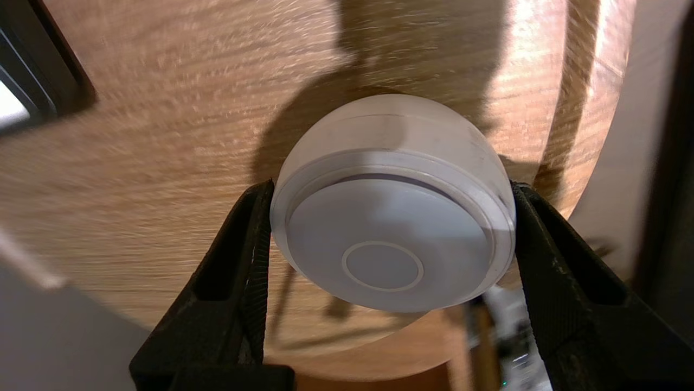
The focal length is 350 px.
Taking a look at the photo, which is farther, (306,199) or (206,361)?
(306,199)

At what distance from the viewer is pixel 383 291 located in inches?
4.47

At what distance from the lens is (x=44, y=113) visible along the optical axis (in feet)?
0.537

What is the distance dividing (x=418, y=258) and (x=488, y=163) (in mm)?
33

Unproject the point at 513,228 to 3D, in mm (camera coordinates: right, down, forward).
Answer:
(44, 8, 94)

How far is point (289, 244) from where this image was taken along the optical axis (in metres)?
0.110

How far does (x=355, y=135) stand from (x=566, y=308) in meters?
0.063

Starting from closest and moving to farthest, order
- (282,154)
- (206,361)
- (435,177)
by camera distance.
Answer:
1. (206,361)
2. (435,177)
3. (282,154)

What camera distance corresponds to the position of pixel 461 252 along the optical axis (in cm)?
9.6

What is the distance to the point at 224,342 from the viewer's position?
0.064m

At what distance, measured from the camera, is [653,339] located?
0.203 feet

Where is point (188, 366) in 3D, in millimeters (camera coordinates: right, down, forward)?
(-28, 29, 59)

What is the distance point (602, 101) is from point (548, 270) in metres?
0.078

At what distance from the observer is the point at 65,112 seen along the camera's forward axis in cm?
17.3

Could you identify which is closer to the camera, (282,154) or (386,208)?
(386,208)

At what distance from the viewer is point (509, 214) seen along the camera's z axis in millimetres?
92

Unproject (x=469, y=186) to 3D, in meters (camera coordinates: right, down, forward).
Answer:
(0.030, -0.003, 0.087)

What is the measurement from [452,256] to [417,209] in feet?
0.062

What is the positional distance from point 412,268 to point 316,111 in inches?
3.08

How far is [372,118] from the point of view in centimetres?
9.7

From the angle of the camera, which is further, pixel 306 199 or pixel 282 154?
pixel 282 154

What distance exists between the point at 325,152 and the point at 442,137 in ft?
0.102

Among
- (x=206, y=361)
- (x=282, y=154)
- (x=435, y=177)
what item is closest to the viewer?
(x=206, y=361)
